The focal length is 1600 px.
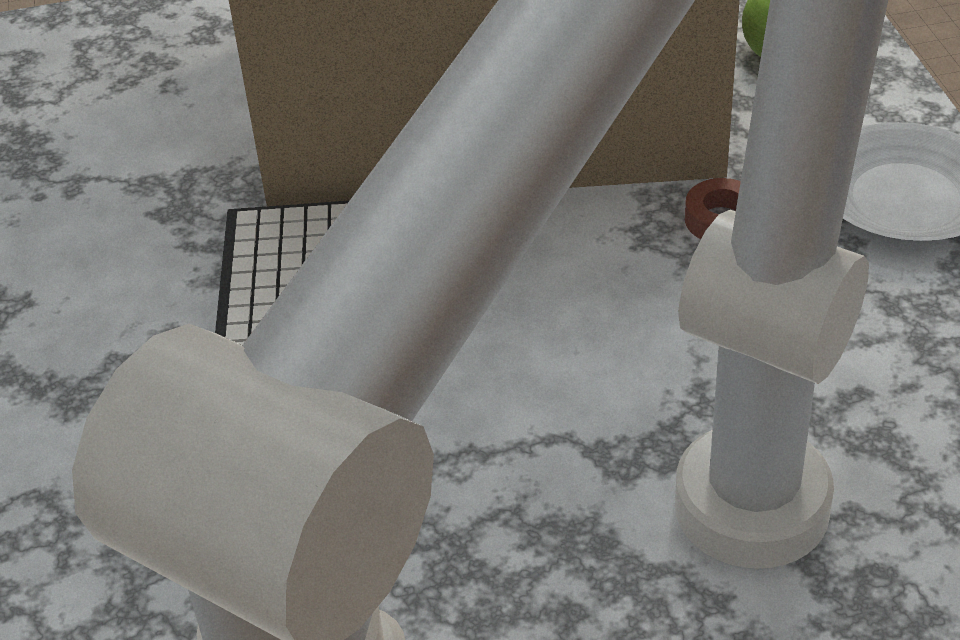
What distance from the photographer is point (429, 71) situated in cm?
123.0

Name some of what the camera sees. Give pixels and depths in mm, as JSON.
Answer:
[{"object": "plate", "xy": [906, 182], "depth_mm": 1292}]

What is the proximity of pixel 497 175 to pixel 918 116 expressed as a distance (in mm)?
918

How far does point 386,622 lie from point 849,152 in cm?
39.2

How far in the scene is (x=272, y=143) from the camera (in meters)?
1.272

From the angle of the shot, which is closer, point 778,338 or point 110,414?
point 110,414

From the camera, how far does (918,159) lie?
1308mm

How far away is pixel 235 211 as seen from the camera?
1.293 metres

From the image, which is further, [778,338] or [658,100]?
[658,100]

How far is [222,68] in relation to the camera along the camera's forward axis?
146.6 cm

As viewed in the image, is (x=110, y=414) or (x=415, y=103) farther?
(x=415, y=103)

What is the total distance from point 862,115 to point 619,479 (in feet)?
1.125

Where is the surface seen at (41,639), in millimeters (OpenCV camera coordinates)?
(-279, 203, 1015)

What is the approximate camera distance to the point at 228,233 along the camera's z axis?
1273 mm

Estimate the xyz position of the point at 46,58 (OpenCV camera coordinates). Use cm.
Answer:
(-40.6, -24.5, 149.2)

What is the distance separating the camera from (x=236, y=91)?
4.719 feet

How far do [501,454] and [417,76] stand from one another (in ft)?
1.032

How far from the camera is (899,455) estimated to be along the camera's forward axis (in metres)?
1.089
